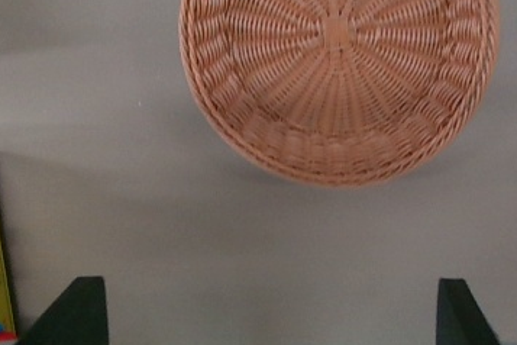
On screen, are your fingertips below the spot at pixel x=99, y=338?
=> No
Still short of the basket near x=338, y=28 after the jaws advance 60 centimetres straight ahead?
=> No
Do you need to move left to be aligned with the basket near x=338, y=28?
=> No
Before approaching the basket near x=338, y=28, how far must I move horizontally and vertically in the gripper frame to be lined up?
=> Right by 3.4 centimetres / up by 6.3 centimetres
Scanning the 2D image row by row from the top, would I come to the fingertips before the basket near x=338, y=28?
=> No
